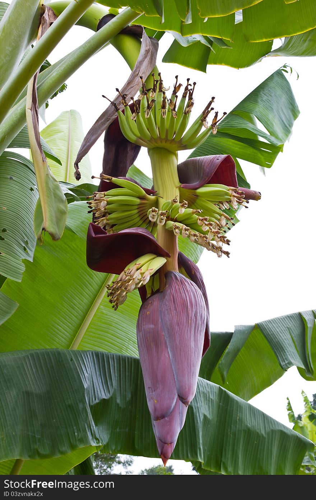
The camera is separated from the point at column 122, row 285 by 0.948 meters.
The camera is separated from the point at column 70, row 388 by 1.192 meters.
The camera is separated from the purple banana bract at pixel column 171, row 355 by 0.871 meters.
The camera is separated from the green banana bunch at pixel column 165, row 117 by 1.076 meters.
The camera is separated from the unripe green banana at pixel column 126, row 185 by 1.030 meters.
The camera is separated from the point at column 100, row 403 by 1.218 meters.
